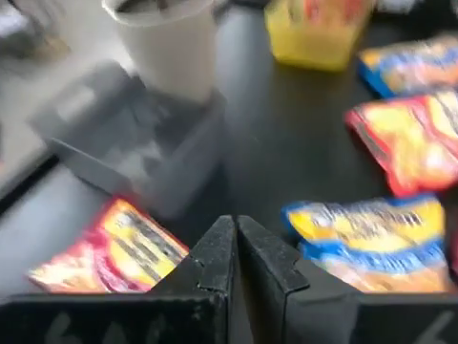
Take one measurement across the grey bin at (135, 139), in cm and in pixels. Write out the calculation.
Physical span: about 21.1 cm
Opposite edges: (59, 95), (215, 167)
Span in the image = sqrt((215 - 59)^2 + (167 - 95)^2) = 172 px
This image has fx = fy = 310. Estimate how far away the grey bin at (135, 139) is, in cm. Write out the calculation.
Distance from the camera = focal length * physical span / span in the image = 310 * 21.1 / 172 = 38.0 cm
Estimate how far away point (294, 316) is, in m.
0.05
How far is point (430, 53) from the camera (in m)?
0.40
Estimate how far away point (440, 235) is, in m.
0.25
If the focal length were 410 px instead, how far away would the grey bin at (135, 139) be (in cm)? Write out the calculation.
Distance from the camera = focal length * physical span / span in the image = 410 * 21.1 / 172 = 50.3 cm
